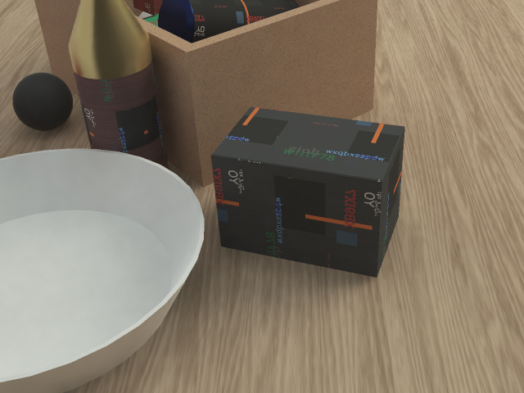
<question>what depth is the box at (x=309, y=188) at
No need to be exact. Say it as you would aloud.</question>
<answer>Four hundred fifty-three millimetres</answer>
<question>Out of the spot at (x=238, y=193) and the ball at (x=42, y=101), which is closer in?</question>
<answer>The spot at (x=238, y=193)</answer>
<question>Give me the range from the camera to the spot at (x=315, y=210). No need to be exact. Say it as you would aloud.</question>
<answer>Four hundred sixty-two millimetres</answer>
